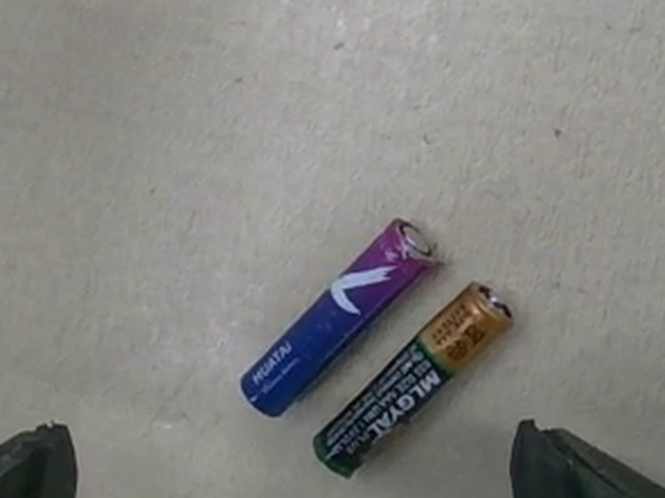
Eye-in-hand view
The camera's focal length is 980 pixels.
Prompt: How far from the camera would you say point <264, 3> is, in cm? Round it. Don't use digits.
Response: seventeen centimetres

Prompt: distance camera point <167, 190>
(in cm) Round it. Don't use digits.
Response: nineteen centimetres

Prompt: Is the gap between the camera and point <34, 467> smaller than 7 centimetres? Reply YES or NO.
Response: NO

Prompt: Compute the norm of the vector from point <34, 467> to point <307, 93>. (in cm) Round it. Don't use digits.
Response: eight centimetres

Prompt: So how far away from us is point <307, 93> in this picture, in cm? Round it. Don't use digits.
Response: seventeen centimetres

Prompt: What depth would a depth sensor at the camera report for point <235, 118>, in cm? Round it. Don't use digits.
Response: eighteen centimetres

